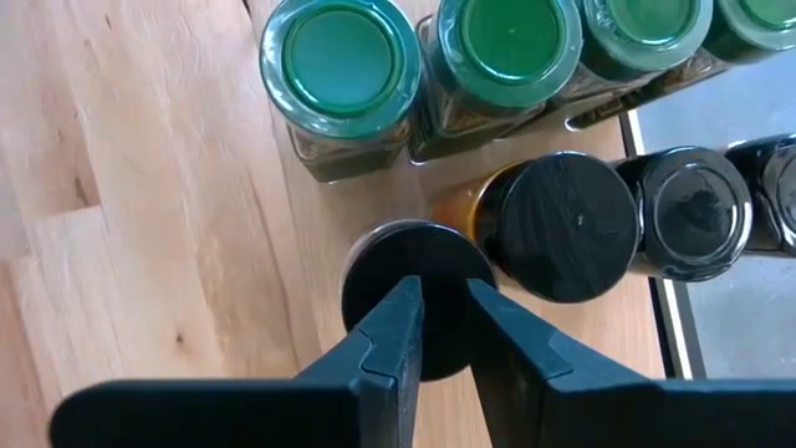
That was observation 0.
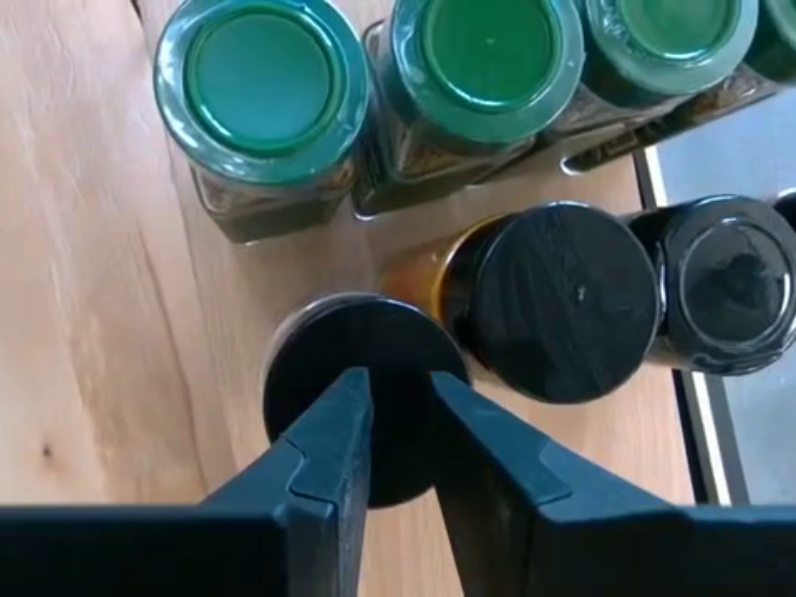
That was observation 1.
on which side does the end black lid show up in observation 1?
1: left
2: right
2
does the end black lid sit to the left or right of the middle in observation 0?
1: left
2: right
2
